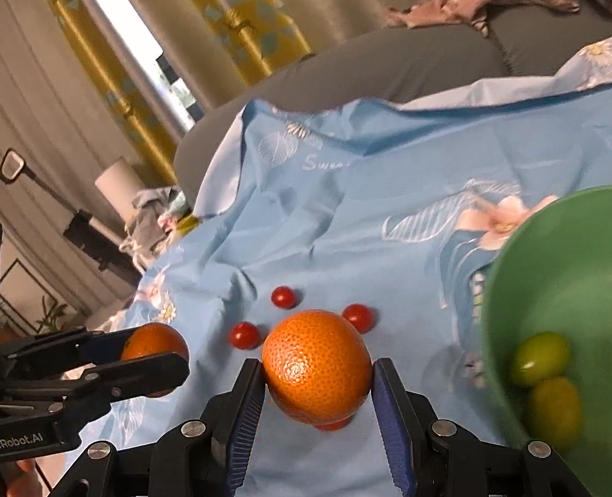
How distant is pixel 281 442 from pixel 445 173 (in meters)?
0.36

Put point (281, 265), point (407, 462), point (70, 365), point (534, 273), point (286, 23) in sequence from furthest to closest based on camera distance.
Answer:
point (286, 23) → point (281, 265) → point (534, 273) → point (70, 365) → point (407, 462)

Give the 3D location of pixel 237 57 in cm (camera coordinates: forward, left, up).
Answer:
(95.4, 23.2, 64.4)

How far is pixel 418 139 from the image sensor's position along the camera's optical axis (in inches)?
20.40

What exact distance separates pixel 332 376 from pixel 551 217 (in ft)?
0.59

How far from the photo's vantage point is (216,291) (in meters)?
0.41

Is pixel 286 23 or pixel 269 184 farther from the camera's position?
pixel 286 23

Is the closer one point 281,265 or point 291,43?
point 281,265

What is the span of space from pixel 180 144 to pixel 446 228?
701 mm

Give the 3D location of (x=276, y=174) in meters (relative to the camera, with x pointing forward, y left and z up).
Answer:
(0.603, 0.055, 0.138)

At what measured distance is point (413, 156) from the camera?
47.6 cm

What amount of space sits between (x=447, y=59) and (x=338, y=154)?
0.884 ft

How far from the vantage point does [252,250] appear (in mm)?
490

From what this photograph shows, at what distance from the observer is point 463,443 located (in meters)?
0.06

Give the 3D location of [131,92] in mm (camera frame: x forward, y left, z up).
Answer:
(1015, 654, 603)

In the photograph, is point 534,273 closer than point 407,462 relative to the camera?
No

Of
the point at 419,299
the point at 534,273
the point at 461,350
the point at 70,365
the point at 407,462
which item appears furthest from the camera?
the point at 419,299

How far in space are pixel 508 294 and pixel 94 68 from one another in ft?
4.75

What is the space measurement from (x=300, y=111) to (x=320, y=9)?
21.00 inches

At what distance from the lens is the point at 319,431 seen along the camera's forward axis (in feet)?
0.72

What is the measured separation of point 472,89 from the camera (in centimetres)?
44.2

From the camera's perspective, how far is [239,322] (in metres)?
0.37

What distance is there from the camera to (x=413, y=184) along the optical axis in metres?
0.41
